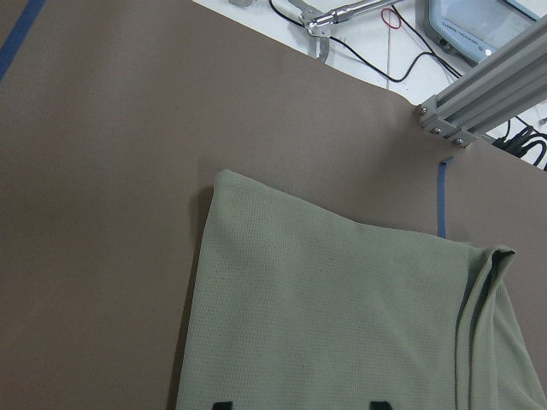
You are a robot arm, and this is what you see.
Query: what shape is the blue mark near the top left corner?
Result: it's a straight, narrow strip.
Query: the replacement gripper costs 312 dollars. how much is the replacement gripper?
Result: it costs 312 dollars.
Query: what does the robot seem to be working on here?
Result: folding or flattening fabric
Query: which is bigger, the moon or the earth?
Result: the earth is bigger than the moon.
Query: What distance is the cloth at pixel [342, 324] from the camera at? Roughly is fine. Write numbers in words.
Result: Thirty-two centimetres
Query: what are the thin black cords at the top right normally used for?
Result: carrying power or signals
Query: Need depth of the aluminium post at pixel [479, 95] from the camera. Roughly is fine. Write numbers in words.
Result: Thirty-eight centimetres
Query: How far are point [217, 231] and the aluminium post at pixel [479, 95] from each other? Roughly is fine. Write numbers in words.
Result: Twenty-eight centimetres
Query: camera to point [163, 143] distance pls
Roughly is fine. Write numbers in words.
Result: Thirty centimetres
